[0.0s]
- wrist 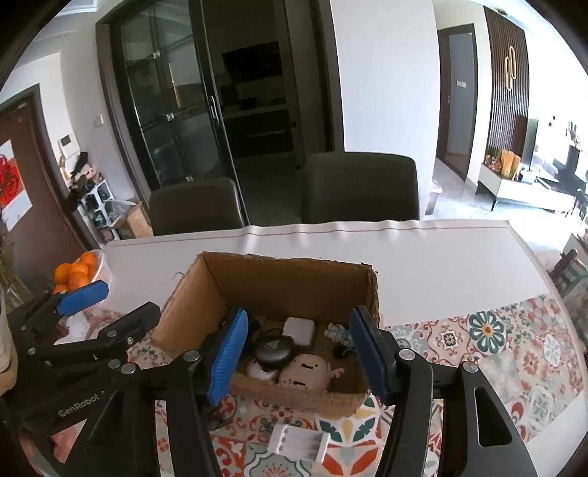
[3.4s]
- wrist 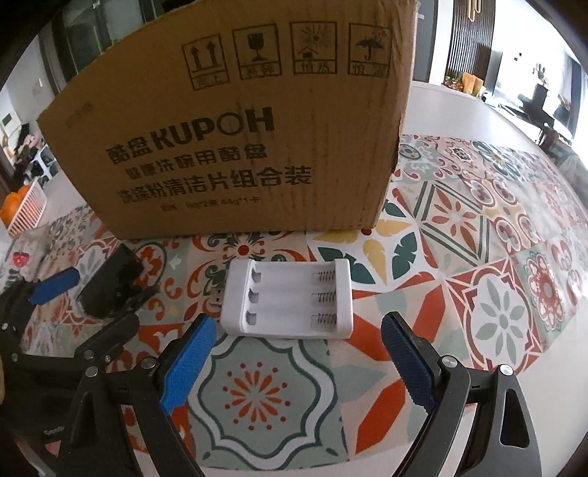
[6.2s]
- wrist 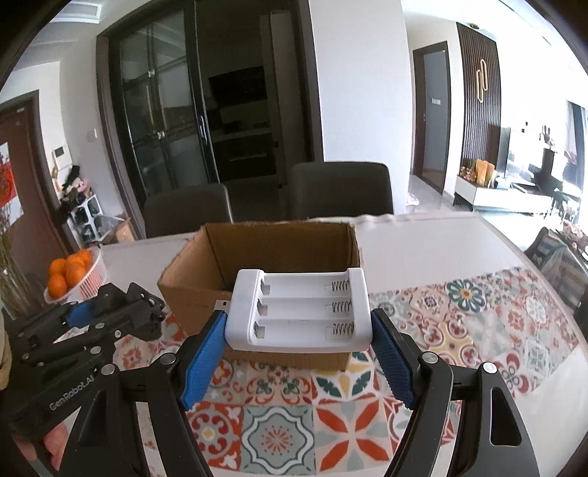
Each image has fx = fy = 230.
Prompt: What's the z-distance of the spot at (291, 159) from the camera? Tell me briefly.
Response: Maybe 158.1 centimetres.

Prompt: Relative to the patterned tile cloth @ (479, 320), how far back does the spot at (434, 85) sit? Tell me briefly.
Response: By about 210.5 centimetres.

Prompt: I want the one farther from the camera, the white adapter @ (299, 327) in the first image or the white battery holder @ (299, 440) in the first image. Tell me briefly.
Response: The white adapter is farther.

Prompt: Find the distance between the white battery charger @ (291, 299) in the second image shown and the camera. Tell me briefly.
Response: It's 13.2 centimetres away.

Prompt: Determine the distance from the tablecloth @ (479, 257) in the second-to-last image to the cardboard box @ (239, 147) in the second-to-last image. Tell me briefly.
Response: The distance is about 19.3 centimetres.

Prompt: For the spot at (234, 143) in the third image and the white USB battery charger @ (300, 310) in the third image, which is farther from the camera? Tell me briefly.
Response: The more distant is the spot at (234, 143) in the third image.

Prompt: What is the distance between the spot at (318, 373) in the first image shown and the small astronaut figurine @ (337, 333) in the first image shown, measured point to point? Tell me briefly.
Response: approx 7.6 centimetres

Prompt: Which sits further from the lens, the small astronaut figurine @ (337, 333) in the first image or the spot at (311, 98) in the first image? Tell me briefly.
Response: It's the spot at (311, 98) in the first image.

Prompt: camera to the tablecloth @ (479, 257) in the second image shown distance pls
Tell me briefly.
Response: About 14.2 centimetres from the camera.

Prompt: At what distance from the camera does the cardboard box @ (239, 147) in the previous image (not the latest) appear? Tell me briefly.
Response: That's 10.4 centimetres.

